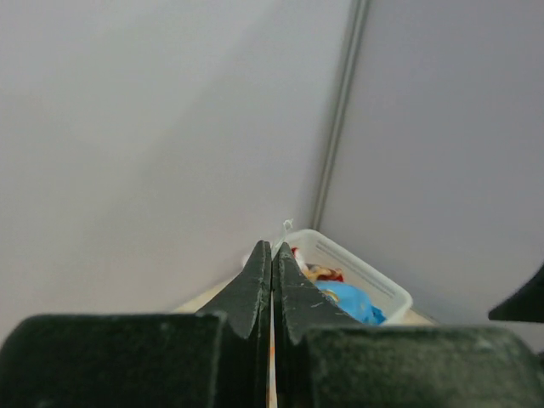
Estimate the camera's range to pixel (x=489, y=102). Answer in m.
~0.767m
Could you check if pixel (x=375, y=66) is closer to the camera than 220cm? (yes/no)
yes
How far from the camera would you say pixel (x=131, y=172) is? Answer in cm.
~64.2cm
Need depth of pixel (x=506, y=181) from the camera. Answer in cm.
~78.7cm
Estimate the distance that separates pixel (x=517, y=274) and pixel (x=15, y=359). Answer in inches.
~39.2in
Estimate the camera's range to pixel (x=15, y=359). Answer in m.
~0.032m
